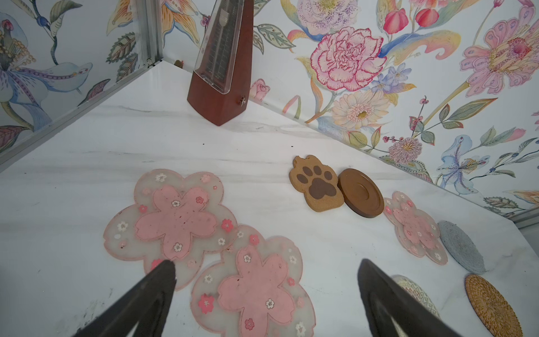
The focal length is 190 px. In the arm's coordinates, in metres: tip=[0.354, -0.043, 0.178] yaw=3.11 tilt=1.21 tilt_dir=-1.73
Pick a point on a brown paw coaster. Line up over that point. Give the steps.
Brown paw coaster: at (313, 178)
Going straight down, the gripper lands at: (215, 312)
Offset right in the picture ≈ 0.160 m
Offset up in the picture ≈ 0.210 m
Picture right, in the arm's axes = (cos(yaw), sin(yaw)) = (cos(3.11), sin(3.11)) = (-1.000, 0.032)
Picture up, in the arm's axes = (-sin(yaw), cos(yaw)) = (-0.032, -1.000)
Move = offset right · picture right + offset up · picture up = 0.160 · (-1.000, 0.032) + 0.210 · (-0.032, -1.000) = (-0.167, -0.205) m
New position = tip + move = (0.354, -0.043) + (-0.167, -0.205) = (0.187, -0.248) m
Length of the move = √((-0.167)² + (-0.205)²) = 0.264 m
Lined up before moving (within 0.02 m)? 0.264 ≥ 0.02, so no
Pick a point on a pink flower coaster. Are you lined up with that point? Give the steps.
Pink flower coaster: at (176, 225)
Going straight down, the gripper lands at: (215, 312)
Offset right in the picture ≈ -0.065 m
Offset up in the picture ≈ 0.086 m
Picture right, in the arm's axes = (cos(yaw), sin(yaw)) = (cos(3.11), sin(3.11)) = (-1.000, 0.032)
Picture up, in the arm's axes = (-sin(yaw), cos(yaw)) = (-0.032, -1.000)
Move = offset right · picture right + offset up · picture up = -0.065 · (-1.000, 0.032) + 0.086 · (-0.032, -1.000) = (0.062, -0.088) m
New position = tip + move = (0.354, -0.043) + (0.062, -0.088) = (0.416, -0.131) m
Length of the move = √(0.062² + (-0.088)²) = 0.108 m
Lined up (within 0.02 m)? 0.108 ≥ 0.02, so no
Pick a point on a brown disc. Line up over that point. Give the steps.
Brown disc: at (363, 199)
Going straight down, the gripper lands at: (215, 312)
Offset right in the picture ≈ 0.276 m
Offset up in the picture ≈ 0.186 m
Picture right, in the arm's axes = (cos(yaw), sin(yaw)) = (cos(3.11), sin(3.11)) = (-1.000, 0.032)
Picture up, in the arm's axes = (-sin(yaw), cos(yaw)) = (-0.032, -1.000)
Move = offset right · picture right + offset up · picture up = 0.276 · (-1.000, 0.032) + 0.186 · (-0.032, -1.000) = (-0.282, -0.177) m
New position = tip + move = (0.354, -0.043) + (-0.282, -0.177) = (0.072, -0.220) m
Length of the move = √((-0.282)² + (-0.177)²) = 0.333 m
Lined up before moving (within 0.02 m)? 0.333 ≥ 0.02, so no
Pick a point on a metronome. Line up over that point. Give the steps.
Metronome: at (217, 96)
Going straight down, the gripper lands at: (215, 312)
Offset right in the picture ≈ -0.054 m
Offset up in the picture ≈ 0.299 m
Picture right, in the arm's axes = (cos(yaw), sin(yaw)) = (cos(3.11), sin(3.11)) = (-1.000, 0.032)
Picture up, in the arm's axes = (-sin(yaw), cos(yaw)) = (-0.032, -1.000)
Move = offset right · picture right + offset up · picture up = -0.054 · (-1.000, 0.032) + 0.299 · (-0.032, -1.000) = (0.044, -0.301) m
New position = tip + move = (0.354, -0.043) + (0.044, -0.301) = (0.398, -0.344) m
Length of the move = √(0.044² + (-0.301)²) = 0.304 m
Lined up before moving (within 0.02 m)? 0.304 ≥ 0.02, so no
